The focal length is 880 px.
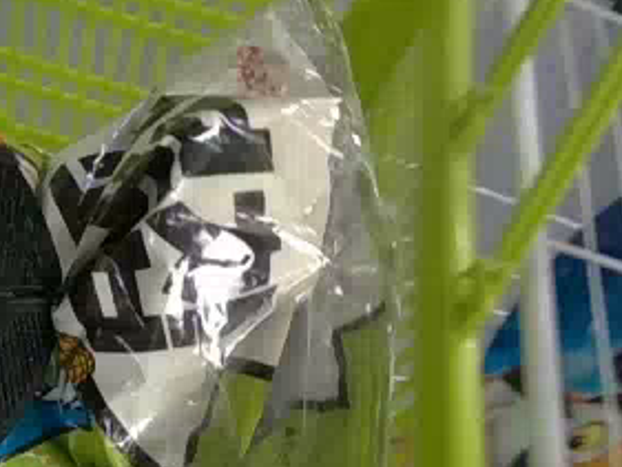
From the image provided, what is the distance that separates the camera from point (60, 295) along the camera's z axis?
18.7 cm

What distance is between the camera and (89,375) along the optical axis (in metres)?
0.182

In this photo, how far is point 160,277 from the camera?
185 mm

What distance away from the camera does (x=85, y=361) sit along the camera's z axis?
0.182 meters

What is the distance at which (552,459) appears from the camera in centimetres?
27.8

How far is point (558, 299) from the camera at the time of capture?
0.500m

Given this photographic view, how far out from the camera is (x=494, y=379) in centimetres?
51.8
